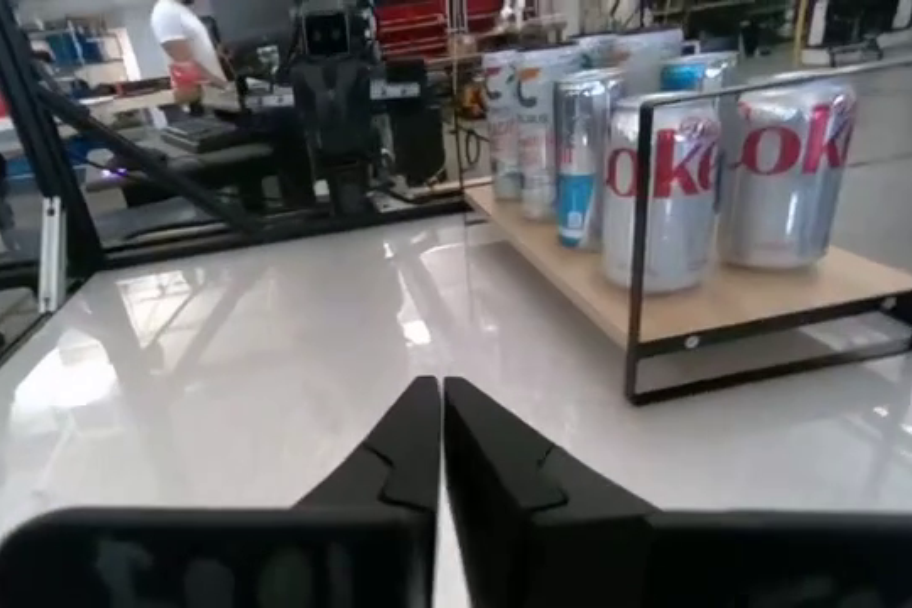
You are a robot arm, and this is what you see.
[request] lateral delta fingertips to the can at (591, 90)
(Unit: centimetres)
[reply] That's 14.2 cm right.
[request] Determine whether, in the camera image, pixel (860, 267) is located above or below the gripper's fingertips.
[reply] Pixel (860, 267) appears above the gripper's fingertips in the camera image.
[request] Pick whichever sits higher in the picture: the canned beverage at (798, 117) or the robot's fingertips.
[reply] The canned beverage at (798, 117) is higher in the picture.
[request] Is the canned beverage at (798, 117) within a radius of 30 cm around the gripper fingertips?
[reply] no
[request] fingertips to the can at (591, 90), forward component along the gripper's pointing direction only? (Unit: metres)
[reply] Approx. 0.347 m.
